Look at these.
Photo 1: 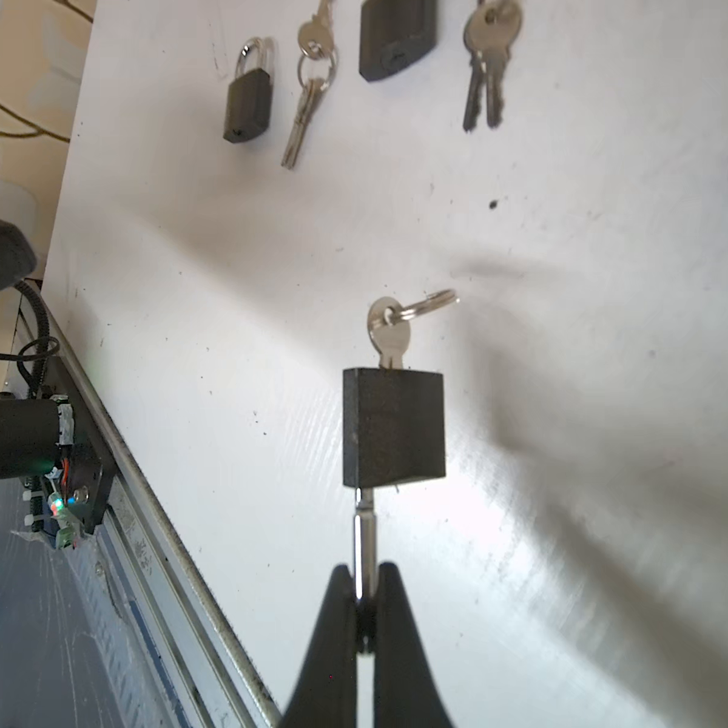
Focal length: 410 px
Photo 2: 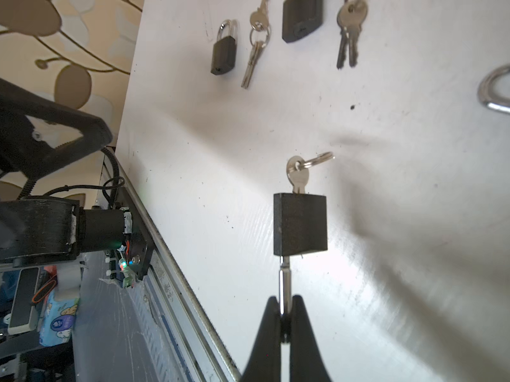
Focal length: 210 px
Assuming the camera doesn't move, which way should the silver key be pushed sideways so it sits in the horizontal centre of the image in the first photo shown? left
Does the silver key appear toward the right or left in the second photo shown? right
